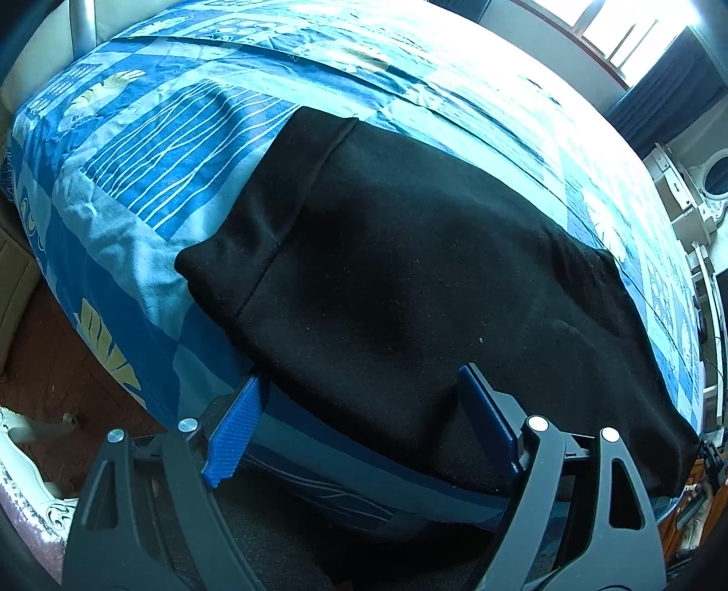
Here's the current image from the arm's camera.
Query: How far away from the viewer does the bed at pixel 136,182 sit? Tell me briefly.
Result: About 5.1 inches from the camera.
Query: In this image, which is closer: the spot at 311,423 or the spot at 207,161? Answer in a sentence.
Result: The nearer one is the spot at 311,423.
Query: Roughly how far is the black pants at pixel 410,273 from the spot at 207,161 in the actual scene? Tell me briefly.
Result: Roughly 6.0 inches in a straight line.
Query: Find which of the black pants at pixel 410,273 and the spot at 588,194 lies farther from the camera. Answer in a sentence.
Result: The spot at 588,194 lies farther out.
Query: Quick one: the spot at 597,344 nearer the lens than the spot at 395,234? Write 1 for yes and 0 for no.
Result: 0
